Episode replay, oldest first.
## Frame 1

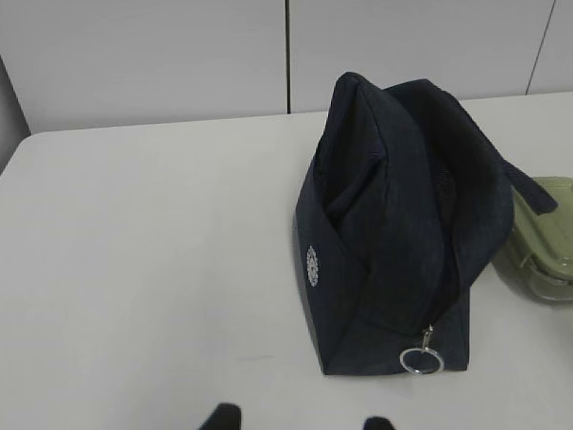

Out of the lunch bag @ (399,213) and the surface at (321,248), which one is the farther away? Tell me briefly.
I'd go with the surface at (321,248).
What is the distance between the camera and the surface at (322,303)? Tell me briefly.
It's 38.2 cm away.
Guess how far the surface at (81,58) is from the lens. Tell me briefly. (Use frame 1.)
Looks like 58.3 cm.
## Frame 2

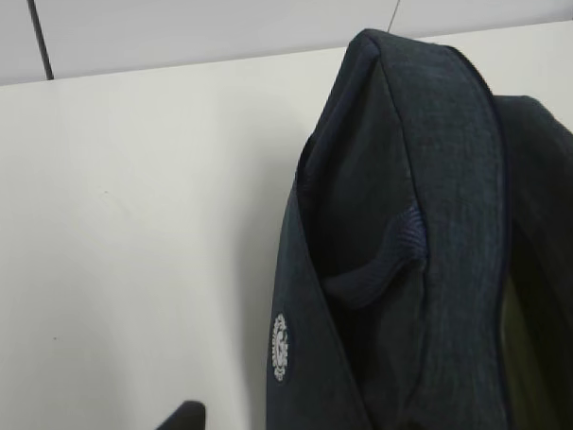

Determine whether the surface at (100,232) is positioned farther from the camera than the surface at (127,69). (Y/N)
N
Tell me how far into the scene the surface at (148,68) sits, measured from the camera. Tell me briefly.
Somewhere near 44.3 cm.
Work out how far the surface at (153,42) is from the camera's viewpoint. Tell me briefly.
That's 42.6 cm.
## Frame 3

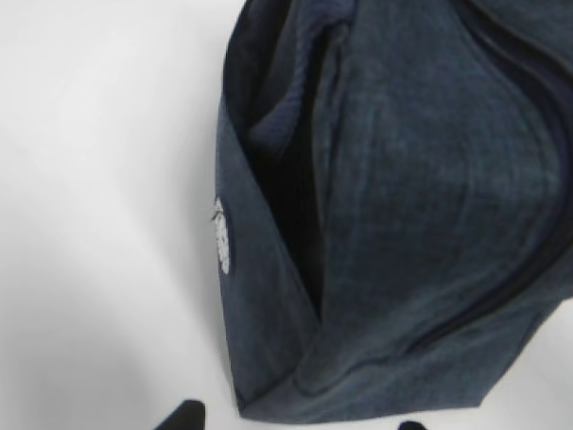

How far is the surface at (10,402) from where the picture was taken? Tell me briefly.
Estimated at 21.9 cm.
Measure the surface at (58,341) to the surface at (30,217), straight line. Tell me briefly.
About 6.9 cm apart.
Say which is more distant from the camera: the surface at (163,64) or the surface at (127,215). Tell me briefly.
The surface at (163,64) is further away.
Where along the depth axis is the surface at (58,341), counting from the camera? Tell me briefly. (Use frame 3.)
Looks like 23.0 cm.
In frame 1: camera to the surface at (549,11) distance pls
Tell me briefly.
The camera is 60.2 cm from the surface at (549,11).
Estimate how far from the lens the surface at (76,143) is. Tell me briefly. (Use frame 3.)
I'd say 27.2 cm.
